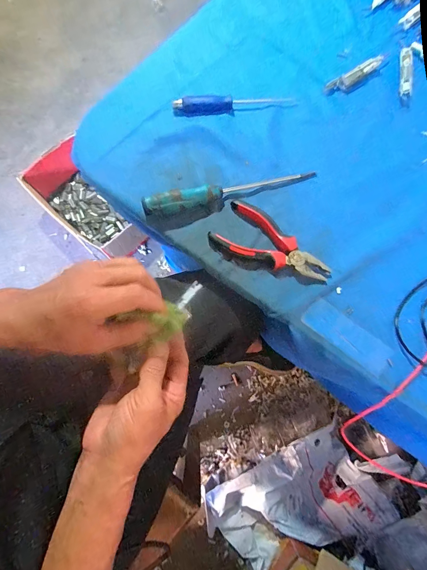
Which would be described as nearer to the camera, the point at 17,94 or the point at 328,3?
the point at 328,3

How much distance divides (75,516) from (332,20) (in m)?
0.80

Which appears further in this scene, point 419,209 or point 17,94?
point 17,94

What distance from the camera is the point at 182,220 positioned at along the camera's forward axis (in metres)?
0.39

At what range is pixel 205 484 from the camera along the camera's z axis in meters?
0.84

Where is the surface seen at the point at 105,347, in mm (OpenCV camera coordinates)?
(-103, 60, 272)

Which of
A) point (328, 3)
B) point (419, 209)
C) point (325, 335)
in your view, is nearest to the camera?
point (325, 335)

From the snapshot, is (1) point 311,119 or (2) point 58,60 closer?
(1) point 311,119

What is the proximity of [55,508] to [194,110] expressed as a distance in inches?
20.34

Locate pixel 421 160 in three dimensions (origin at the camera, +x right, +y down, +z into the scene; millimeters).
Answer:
(317, -189, 436)

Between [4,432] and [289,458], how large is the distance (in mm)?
765

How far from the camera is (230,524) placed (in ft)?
2.64

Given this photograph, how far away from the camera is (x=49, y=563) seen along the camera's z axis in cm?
24.5

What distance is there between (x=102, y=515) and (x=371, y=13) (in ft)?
2.71

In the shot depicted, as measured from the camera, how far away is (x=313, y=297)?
1.212 feet

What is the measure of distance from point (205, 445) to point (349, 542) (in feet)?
1.48

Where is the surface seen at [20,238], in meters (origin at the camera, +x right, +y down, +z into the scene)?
(-0.717, -0.174, 1.064)

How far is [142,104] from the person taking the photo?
0.43 metres

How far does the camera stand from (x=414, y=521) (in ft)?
2.37

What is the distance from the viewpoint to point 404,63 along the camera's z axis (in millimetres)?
469

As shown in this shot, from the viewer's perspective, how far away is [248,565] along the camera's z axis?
79.4cm

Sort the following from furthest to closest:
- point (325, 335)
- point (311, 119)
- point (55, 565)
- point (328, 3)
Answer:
point (328, 3)
point (311, 119)
point (325, 335)
point (55, 565)

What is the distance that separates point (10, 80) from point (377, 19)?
4.704 feet
